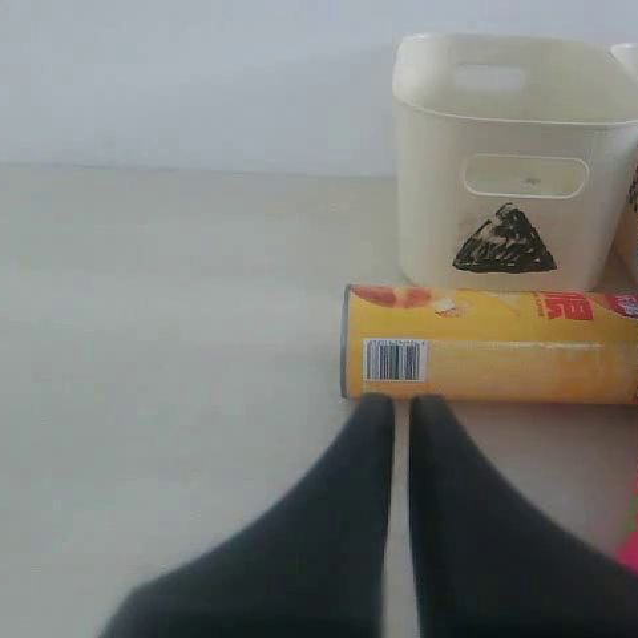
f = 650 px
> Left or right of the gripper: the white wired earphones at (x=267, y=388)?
Not visible
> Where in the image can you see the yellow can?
(x=508, y=350)
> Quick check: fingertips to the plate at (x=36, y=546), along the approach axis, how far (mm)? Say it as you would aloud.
Not in frame
